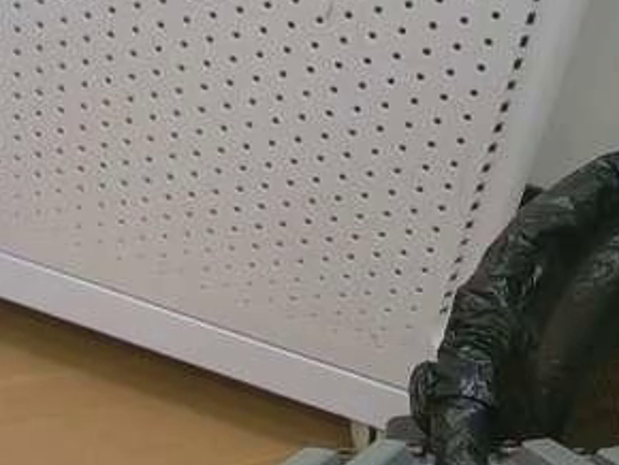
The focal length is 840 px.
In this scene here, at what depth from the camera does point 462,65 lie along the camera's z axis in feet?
1.618

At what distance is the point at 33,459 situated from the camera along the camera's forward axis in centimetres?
64.5

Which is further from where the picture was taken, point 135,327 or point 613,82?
point 613,82

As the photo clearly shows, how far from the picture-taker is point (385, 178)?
54.2cm

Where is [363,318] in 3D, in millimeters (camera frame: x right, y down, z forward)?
(39, 61, 597)

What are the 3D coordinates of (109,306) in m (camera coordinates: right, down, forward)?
(-0.152, 0.057, 0.672)

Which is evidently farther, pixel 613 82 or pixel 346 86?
pixel 613 82

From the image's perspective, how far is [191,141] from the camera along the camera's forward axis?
580mm

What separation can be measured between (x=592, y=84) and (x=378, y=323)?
0.544 meters

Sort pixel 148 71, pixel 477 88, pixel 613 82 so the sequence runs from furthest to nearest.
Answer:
pixel 613 82
pixel 148 71
pixel 477 88

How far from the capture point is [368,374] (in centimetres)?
61.9

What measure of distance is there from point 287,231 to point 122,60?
6.11 inches

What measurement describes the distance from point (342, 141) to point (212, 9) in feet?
0.374

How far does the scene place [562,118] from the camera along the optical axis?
1.010 meters

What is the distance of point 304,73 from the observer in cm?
53.0

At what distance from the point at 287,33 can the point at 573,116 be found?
1.940 feet

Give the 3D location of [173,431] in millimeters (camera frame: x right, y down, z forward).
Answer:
(-107, 160, 691)

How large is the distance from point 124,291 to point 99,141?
0.121m

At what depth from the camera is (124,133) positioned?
596 mm

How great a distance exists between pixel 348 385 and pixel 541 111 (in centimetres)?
24.7

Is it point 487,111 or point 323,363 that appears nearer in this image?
point 487,111

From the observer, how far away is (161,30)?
55.2 cm

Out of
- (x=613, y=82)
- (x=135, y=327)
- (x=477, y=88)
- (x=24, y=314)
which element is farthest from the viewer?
(x=613, y=82)
